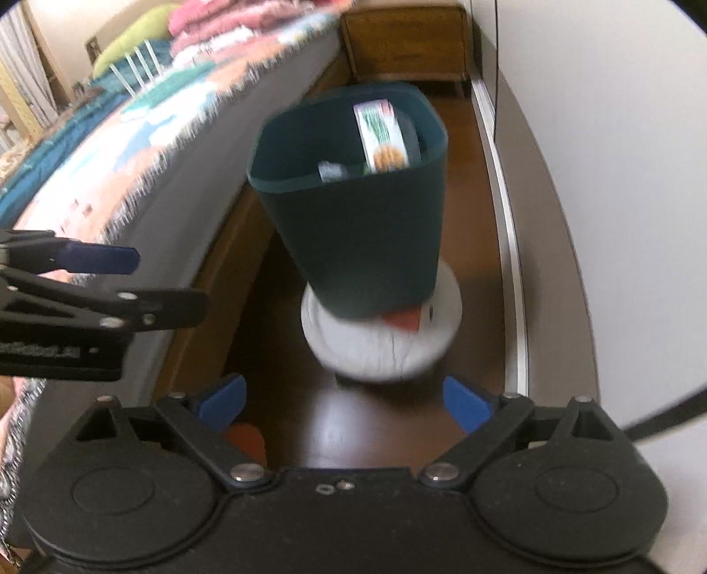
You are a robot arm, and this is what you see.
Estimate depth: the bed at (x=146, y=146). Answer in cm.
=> about 41.6 cm
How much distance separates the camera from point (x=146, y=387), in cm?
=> about 39.7 cm
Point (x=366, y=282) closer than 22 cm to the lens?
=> no
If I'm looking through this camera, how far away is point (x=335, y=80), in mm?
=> about 1002 mm
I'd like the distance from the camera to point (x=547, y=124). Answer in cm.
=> about 36.7 cm
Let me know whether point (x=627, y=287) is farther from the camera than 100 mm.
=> yes
